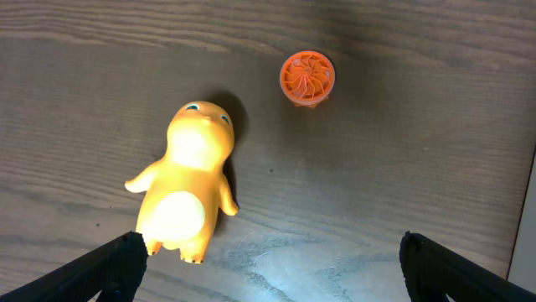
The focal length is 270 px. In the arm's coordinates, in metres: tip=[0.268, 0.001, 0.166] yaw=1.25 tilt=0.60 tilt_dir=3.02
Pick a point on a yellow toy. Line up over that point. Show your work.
Yellow toy: at (182, 180)
Spot straight below the gripper: (293, 209)
Offset right in the picture ≈ -0.089 m
Offset up in the picture ≈ 0.025 m
Picture right, in the arm's axes = (cos(yaw), sin(yaw)) = (cos(1.25), sin(1.25)) = (0.315, 0.949)
Picture up, in the arm's axes = (-sin(yaw), cos(yaw)) = (-0.949, 0.315)
Move = offset right × picture right + offset up × picture up = -0.089 × (0.315, 0.949) + 0.025 × (-0.949, 0.315) = (-0.052, -0.077) m
Goal = tip + move = (0.268, 0.001) + (-0.052, -0.077) = (0.216, -0.076) m
Length of the move = √((-0.052)² + (-0.077)²) = 0.093 m
Lined up to begin with (within 0.02 m)? 0.093 ≥ 0.02, so no
